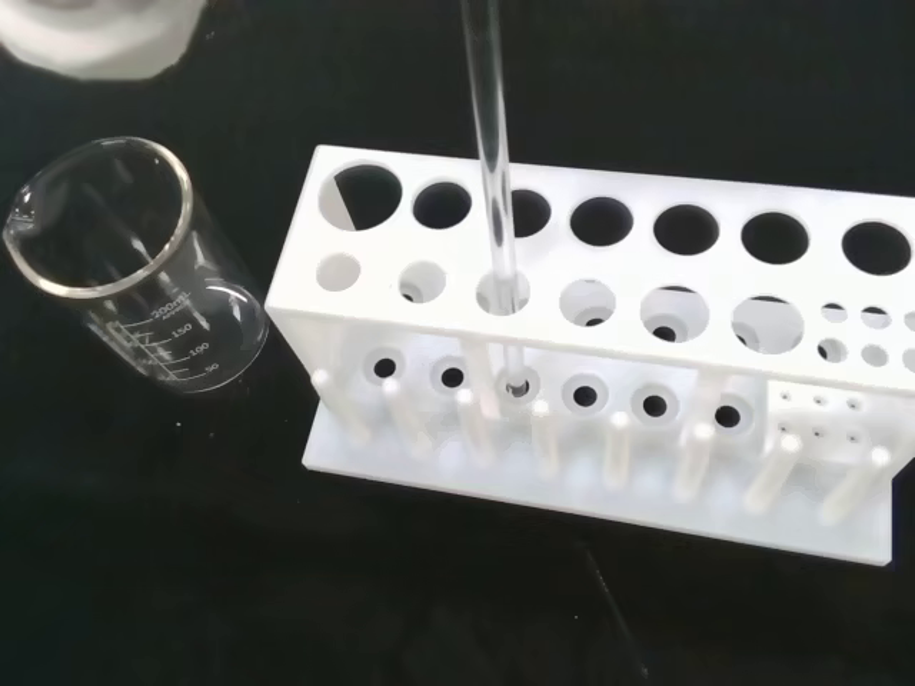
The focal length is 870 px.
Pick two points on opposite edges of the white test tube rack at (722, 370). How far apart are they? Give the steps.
True span ≈ 13.1 cm
Opposite edges: (577, 512), (609, 173)
Apparent span = √((609 - 577)² + (512 - 173)²) = 341 px
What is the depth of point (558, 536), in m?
0.343
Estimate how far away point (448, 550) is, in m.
0.345
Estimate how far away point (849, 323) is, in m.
0.273
